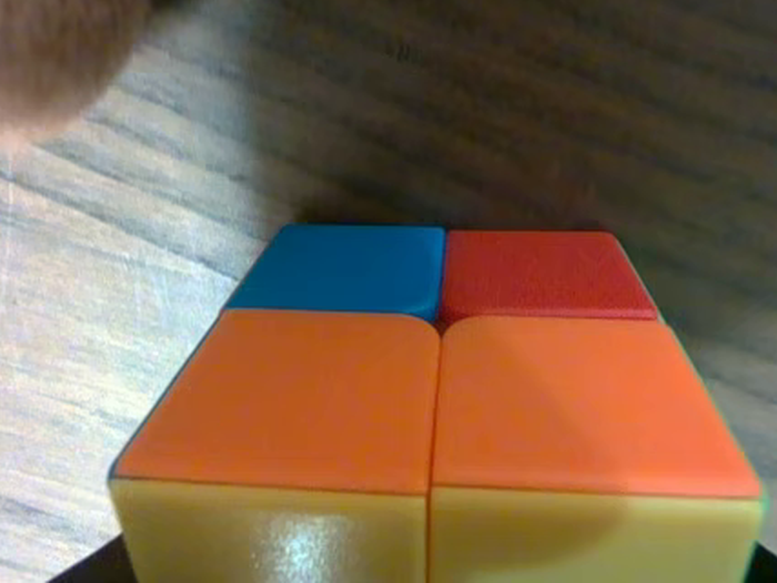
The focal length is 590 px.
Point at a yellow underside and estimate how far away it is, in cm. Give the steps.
Position in the image: (510, 536)
Edges: (432, 535), (756, 535)
Span in pixels = 756 - 432 = 324 px
Actual span ≈ 2.6 cm
Distance from the camera = focal length · actual span / span in pixels = 590 · 2.6 / 324 = 4.7 cm
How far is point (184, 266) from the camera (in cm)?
9.4
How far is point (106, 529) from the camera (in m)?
0.121
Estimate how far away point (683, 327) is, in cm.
9.2
